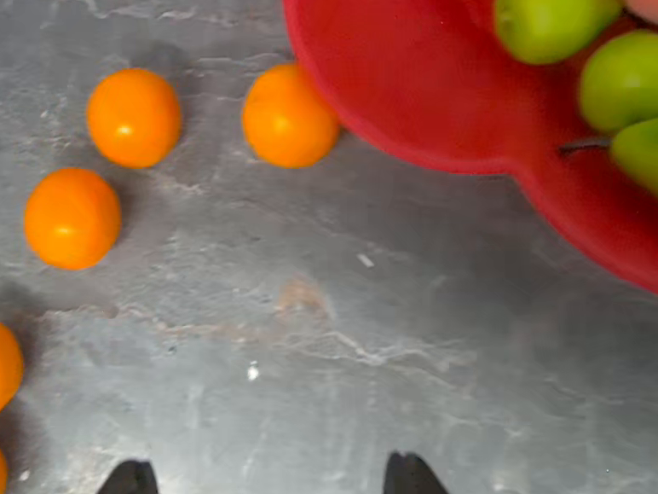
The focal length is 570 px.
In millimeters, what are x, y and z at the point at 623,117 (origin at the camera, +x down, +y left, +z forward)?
(-34, -79, 163)

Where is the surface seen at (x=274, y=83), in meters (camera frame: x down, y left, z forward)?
(-0.049, 0.018, 0.177)

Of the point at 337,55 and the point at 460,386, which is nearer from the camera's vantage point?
the point at 337,55

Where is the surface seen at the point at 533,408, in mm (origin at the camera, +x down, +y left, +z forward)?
(45, -62, 194)

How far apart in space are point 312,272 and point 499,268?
2.41 inches

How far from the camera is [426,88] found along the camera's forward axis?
164 mm

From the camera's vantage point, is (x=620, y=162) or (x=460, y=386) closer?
(x=620, y=162)

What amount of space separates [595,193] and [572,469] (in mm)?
83

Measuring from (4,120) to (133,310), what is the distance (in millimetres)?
91

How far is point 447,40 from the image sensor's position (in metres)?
0.181

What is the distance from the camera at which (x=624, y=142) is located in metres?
0.155

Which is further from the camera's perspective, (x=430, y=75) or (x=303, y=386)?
(x=303, y=386)

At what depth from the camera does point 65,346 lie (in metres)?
0.211

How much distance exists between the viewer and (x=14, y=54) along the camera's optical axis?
0.217 metres

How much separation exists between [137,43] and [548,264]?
0.165m

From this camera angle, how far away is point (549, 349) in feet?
0.637

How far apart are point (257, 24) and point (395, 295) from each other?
104 millimetres

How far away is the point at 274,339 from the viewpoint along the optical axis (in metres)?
0.203

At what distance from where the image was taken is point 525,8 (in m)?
0.169

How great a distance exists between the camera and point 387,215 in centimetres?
20.0
